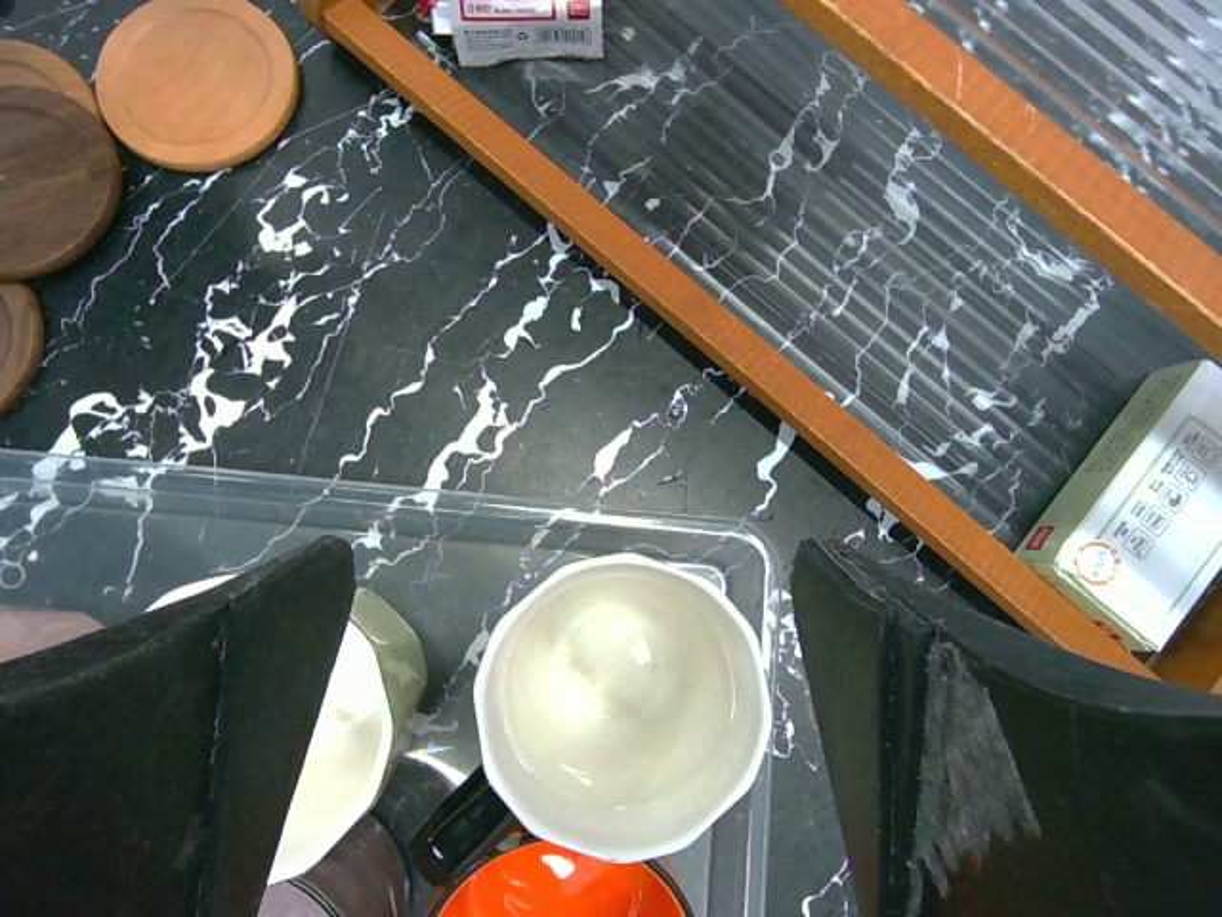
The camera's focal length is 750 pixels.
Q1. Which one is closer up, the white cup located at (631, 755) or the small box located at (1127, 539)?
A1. white cup

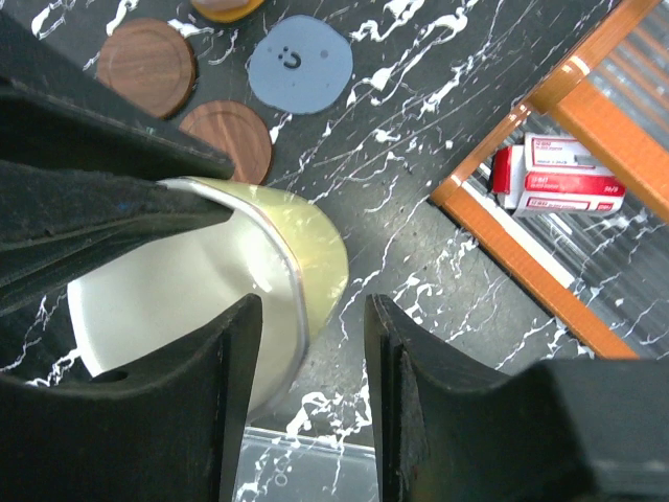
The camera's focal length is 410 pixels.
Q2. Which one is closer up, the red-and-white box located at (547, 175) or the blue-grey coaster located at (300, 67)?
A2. red-and-white box

